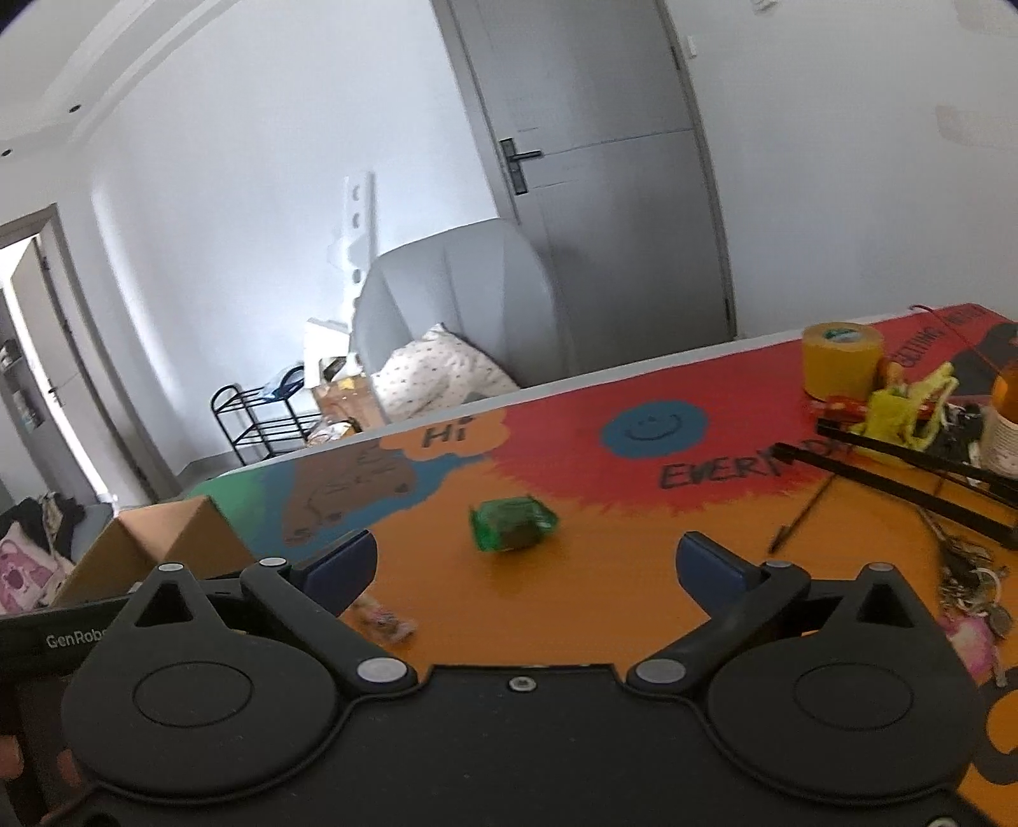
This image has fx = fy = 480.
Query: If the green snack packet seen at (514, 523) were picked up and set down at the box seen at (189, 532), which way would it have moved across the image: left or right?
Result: Left
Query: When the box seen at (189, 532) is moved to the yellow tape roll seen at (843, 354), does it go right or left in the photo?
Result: Right
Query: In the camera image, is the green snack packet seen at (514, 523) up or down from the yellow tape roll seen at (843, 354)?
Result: Down
